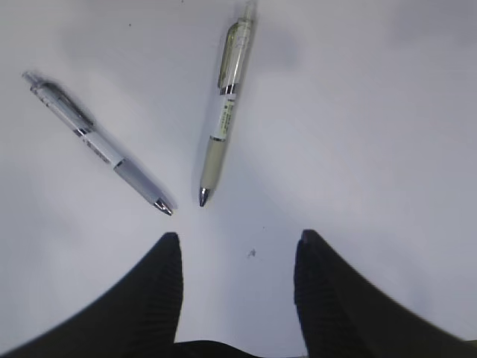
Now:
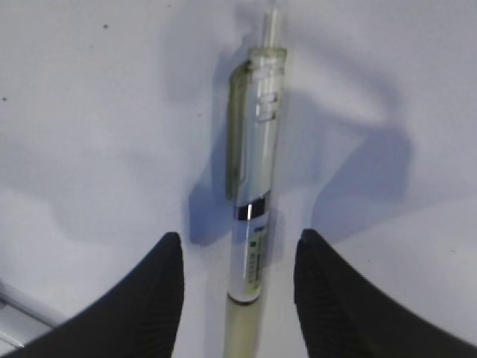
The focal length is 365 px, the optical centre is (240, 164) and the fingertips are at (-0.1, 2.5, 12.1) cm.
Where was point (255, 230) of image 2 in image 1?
[228, 100]
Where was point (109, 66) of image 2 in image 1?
out of view
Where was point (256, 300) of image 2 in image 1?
[224, 140]
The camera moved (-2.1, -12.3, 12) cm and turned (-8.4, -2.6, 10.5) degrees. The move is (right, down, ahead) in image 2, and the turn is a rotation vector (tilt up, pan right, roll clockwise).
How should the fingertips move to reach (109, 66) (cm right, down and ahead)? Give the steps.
In image 1: out of view, so can't triangulate
Estimated depth ≈ 11.0 cm
Right of the camera = (x - centre x) × depth / focal length = (109 - 240) × 11.0 / 365 = -3.9 cm
Down from the camera = (y - centre y) × depth / focal length = (66 - 164) × 11.0 / 365 = -3.0 cm
Offset = (right, down, depth) - fingertips = (-3.9, -3.0, 11.0) - (-0.1, 2.5, 12.1) = (-3.8, -5.5, -1.1) cm
If I closed now, would that point be between the fingertips? no
